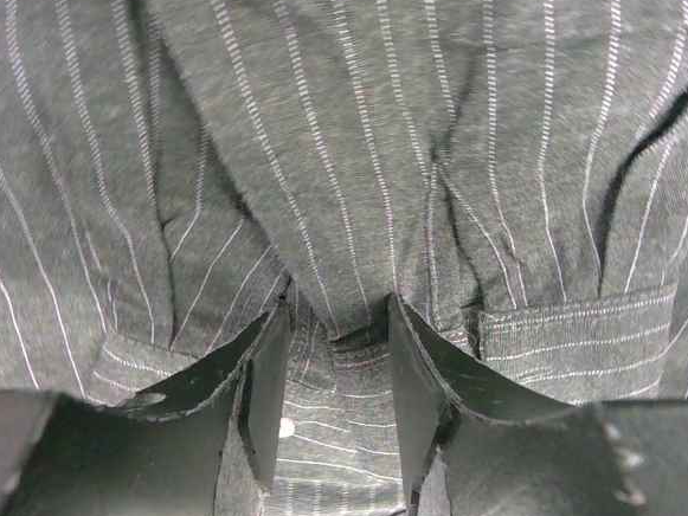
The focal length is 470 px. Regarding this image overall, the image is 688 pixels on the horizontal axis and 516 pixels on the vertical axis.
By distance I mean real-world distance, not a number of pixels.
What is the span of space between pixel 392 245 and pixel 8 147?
0.347 ft

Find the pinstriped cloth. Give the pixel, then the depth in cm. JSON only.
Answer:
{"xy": [348, 140], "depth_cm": 12.0}

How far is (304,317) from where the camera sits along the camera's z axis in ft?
0.48

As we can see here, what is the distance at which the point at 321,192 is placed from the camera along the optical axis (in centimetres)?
12.5

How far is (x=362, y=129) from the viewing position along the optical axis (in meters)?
0.12

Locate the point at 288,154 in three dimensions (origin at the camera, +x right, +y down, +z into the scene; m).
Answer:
(-0.015, -0.027, 0.121)

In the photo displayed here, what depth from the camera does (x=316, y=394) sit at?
0.510ft

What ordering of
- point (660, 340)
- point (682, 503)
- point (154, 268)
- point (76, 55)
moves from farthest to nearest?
point (660, 340) → point (154, 268) → point (76, 55) → point (682, 503)

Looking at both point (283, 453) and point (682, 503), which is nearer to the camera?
point (682, 503)

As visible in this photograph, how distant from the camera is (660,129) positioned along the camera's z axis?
0.411 ft

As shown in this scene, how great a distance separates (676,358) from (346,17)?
0.17 meters

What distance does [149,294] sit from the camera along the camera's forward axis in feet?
0.46

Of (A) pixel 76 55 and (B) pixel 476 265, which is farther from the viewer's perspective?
(B) pixel 476 265

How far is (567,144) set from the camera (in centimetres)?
12.2

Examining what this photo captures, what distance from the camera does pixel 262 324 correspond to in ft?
0.38

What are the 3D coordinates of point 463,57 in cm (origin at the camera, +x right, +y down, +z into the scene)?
(2.9, -4.9, 11.3)

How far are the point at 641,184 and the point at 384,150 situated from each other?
0.247ft

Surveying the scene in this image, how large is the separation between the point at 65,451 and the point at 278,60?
99mm
